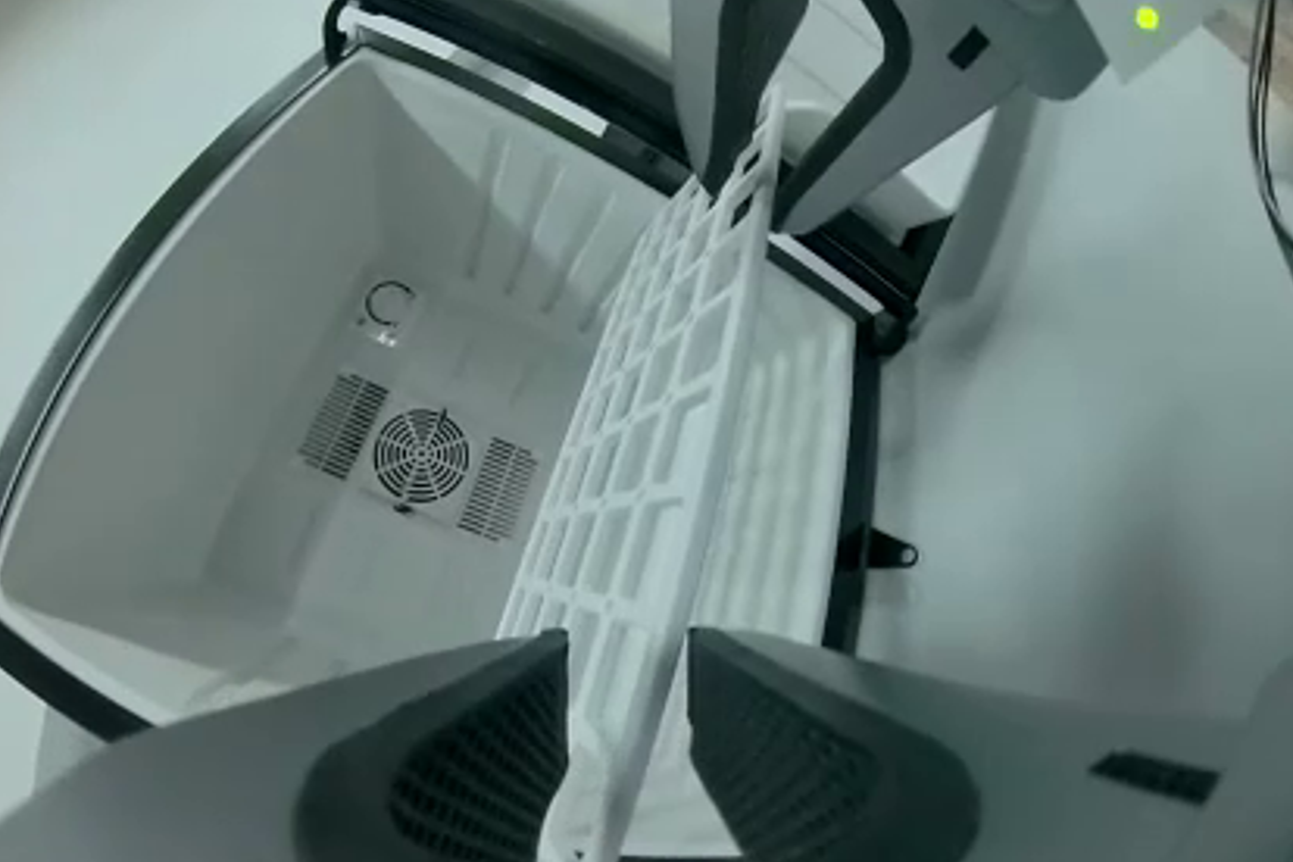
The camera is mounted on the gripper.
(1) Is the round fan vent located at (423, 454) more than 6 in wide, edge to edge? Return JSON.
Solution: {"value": false}
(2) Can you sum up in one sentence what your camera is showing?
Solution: Two grippers are holding a white slatted rack over an open, light-coloured box with dark edges.
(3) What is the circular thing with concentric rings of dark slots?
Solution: A round fan vent
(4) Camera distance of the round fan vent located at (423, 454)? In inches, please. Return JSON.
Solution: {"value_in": 15.1}
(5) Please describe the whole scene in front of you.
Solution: A white grid-like rack is held on edge between my gripper's dark-tipped fingers in the foreground and another gripper at the top. Behind it is an open, empty-looking box with pale walls, dark trim, ridged sides and vents on its inner surface. The box sits on a pale surface, with a small yellow-green light and some dark cables near the top right.
